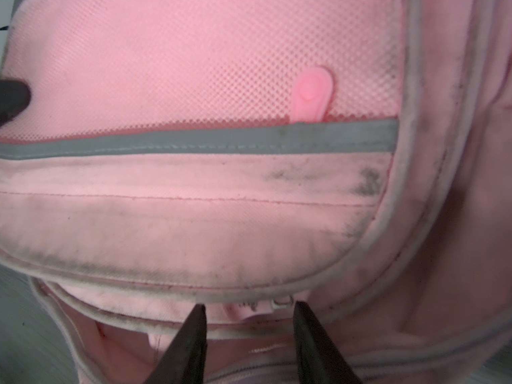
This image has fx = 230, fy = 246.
Tell me if the grey reflective strip @ 367,136 is further right than the fingers. Reply YES or NO.
Answer:
YES.
Up or down, and how much, to bring the fingers in line with the grey reflective strip @ 367,136 in the wrist camera picture?
Answer:
Up: 6.6 cm.
Along the approach axis, how far is the grey reflective strip @ 367,136 ahead of the jaws?
Answer:
1.4 cm.
How far forward, along the gripper's axis, is the large pink fabric backpack @ 269,145 from the tips of the jaws?
Answer:
2.2 cm.
In the wrist camera's image, what's the vertical gap between the large pink fabric backpack @ 269,145 and the gripper's pointing direction?
Answer:
Up: 6.1 cm.
